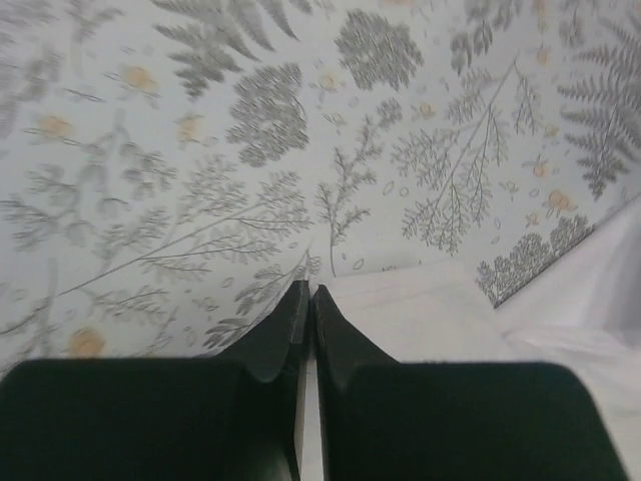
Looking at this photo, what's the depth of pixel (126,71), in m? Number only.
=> 0.243
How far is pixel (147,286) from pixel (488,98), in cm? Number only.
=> 26.7
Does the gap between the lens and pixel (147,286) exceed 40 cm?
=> no
